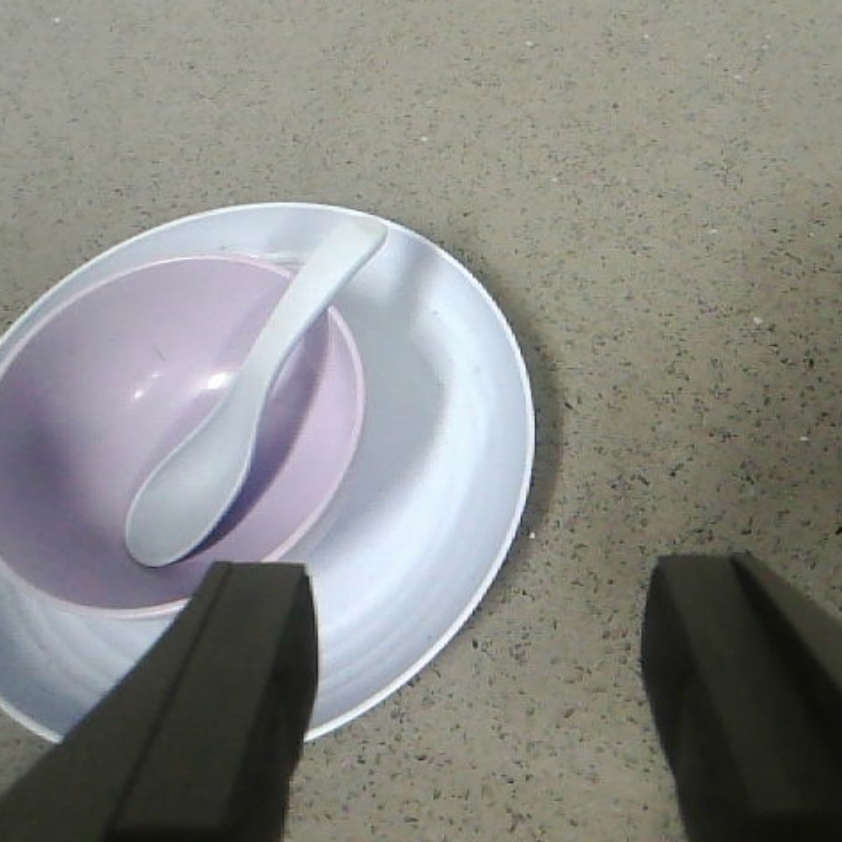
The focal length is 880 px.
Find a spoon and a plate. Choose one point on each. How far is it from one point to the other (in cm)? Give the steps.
Spoon: at (190, 487), depth ≈ 32.8 cm
Plate: at (428, 505), depth ≈ 33.0 cm
Difference in the image plane ≈ 8.9 cm
Depth difference = 33.0 − 32.8 = 0.2 cm
Total distance = √(difference in the image plane² + depth difference²) = √(8.9² + 0.2²) = 8.9 cm
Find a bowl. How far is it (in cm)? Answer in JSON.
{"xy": [119, 370], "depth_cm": 34.6}
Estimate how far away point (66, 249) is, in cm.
42.3
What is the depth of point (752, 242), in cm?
38.8
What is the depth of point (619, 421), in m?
0.349
